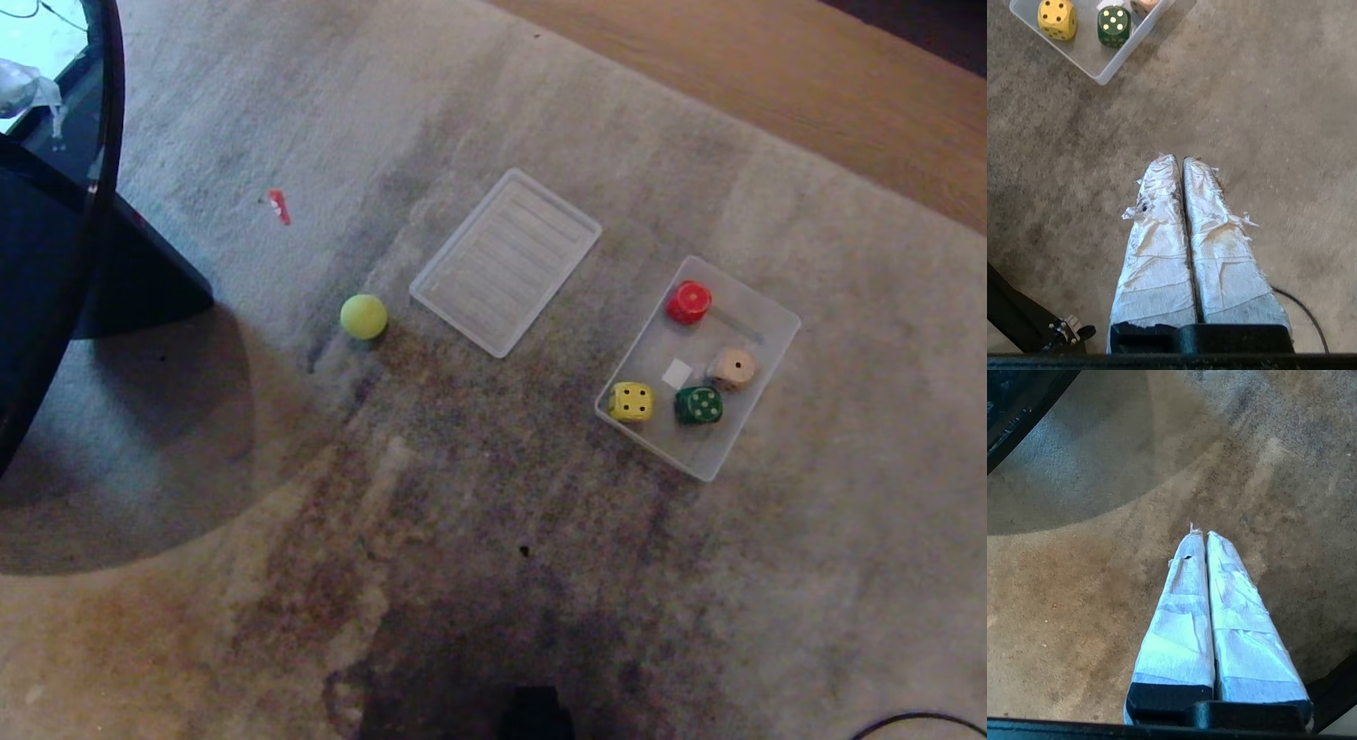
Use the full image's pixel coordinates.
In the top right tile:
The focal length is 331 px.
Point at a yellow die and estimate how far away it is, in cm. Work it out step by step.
Location: (1057, 19)
Edge pixels: (1038, 20), (1077, 20)
Apparent size = 1077 - 1038 = 39 px
Actual size ≈ 6.2 cm
Depth = focal length · actual size / apparent size = 331 · 6.2 / 39 = 52.6 cm
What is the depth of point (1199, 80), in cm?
58.3
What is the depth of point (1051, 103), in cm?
57.8
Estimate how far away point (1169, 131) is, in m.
0.58
